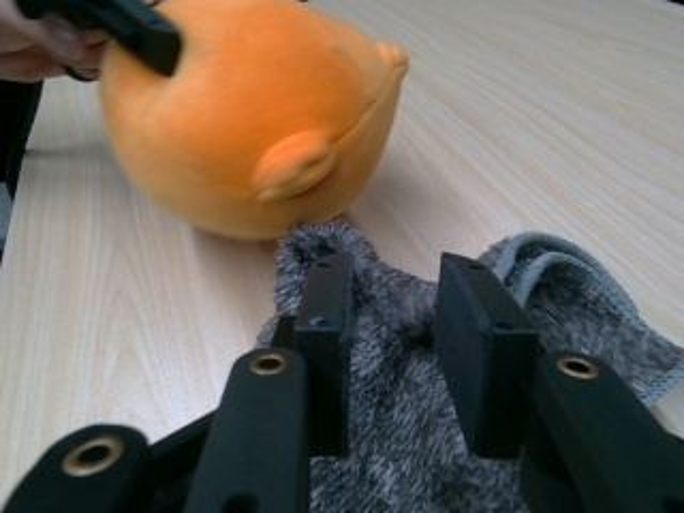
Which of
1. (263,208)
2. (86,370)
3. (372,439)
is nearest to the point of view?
(372,439)

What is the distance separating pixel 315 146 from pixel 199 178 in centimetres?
5.0

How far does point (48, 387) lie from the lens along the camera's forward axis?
21.5cm

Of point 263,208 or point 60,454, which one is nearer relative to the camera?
point 60,454

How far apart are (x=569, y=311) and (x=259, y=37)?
0.16 meters

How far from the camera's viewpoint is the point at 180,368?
214mm

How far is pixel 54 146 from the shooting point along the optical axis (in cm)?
38.5

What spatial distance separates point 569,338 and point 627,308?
2.5cm

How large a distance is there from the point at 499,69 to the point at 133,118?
0.30 metres

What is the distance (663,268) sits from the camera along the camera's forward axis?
21.8cm

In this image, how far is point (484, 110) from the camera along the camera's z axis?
341 millimetres

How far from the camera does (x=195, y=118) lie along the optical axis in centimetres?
17.9

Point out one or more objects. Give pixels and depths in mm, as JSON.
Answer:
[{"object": "cloth", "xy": [582, 311], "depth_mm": 173}, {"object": "plush", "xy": [251, 118], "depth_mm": 179}]

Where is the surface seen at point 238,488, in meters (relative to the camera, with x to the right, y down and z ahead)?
(-0.010, 0.023, 0.046)

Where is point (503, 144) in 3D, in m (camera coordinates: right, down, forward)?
(0.107, -0.075, 0.307)

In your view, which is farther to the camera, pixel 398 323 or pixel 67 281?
pixel 67 281

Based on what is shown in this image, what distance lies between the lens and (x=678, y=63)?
0.35 m

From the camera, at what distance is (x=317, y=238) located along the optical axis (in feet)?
0.62
